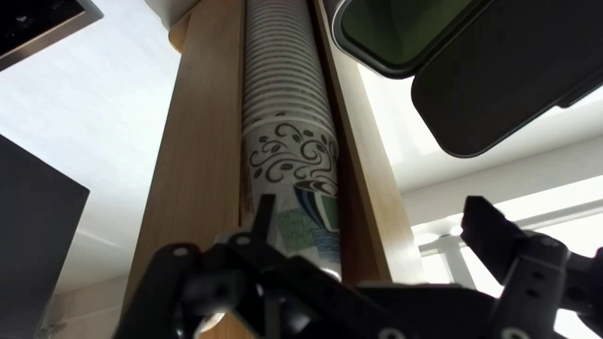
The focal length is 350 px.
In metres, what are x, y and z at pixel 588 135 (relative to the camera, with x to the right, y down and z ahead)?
(0.702, -0.086, 0.854)

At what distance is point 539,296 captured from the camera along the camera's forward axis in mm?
83

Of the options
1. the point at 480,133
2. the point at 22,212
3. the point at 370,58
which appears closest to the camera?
the point at 480,133

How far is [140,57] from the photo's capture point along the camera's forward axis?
1.803ft

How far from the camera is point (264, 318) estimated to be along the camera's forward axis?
10.0 centimetres

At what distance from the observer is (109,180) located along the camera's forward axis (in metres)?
0.775

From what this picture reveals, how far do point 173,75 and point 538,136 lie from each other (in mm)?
835

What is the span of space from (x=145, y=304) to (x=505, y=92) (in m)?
0.290

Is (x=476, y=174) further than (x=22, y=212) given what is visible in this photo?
Yes

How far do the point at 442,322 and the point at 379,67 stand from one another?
29.1 cm

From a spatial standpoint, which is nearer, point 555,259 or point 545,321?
point 545,321

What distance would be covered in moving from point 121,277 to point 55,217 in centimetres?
53.9

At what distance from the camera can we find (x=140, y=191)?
2.680 feet

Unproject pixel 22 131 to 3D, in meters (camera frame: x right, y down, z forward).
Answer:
(-0.523, -0.072, 0.643)

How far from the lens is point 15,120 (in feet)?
2.042

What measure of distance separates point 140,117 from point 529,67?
0.611 m

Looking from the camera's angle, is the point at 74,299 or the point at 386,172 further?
the point at 74,299

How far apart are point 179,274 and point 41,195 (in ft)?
2.510

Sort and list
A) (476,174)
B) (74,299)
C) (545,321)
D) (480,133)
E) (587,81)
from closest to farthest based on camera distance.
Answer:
(545,321)
(587,81)
(480,133)
(476,174)
(74,299)

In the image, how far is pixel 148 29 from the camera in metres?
0.515

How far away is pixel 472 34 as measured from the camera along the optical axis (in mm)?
297

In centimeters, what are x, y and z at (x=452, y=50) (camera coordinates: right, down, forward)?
(13.2, -10.7, 30.9)

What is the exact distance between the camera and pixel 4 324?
1.827 ft
